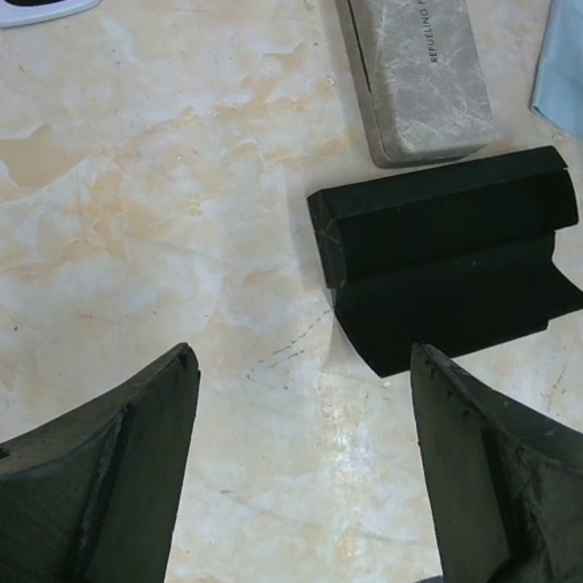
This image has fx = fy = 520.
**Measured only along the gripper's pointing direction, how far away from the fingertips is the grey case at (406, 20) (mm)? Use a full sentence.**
Ignoring sideways offset, the grey case at (406, 20) is ahead of the fingertips along the approach axis by 216 mm.

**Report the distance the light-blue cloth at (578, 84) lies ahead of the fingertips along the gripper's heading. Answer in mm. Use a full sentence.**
The approach-axis offset between the TCP and the light-blue cloth at (578, 84) is 267 mm.

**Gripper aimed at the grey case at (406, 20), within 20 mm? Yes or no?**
No.

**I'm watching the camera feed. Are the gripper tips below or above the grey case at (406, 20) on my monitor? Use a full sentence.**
The gripper tips appear below the grey case at (406, 20) in the image.

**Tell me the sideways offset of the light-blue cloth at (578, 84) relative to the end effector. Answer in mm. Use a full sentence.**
The TCP must translate sideways to align with the light-blue cloth at (578, 84), by 192 mm to the right.

